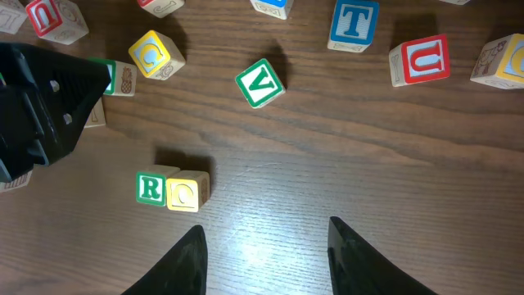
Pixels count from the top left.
Prompt: I'm curious how wide the green block at 259,82 is.
[1] 2.9cm
[2] 1.4cm
Response: 1

Prompt: What width must the gripper clear to close on the yellow-faced cube at 155,53?
[1] 1.9cm
[2] 3.8cm
[3] 7.4cm
Response: 2

Prompt: Work out how far the yellow-faced cube at 155,53 is from the camera's viewpoint.
[1] 42.7cm
[2] 22.3cm
Response: 2

Prompt: Please compute the straight-line distance between the yellow-faced cube at 155,53 and the green block at 259,82.
[1] 44.3cm
[2] 20.2cm
[3] 97.1cm
[4] 9.2cm
Response: 4

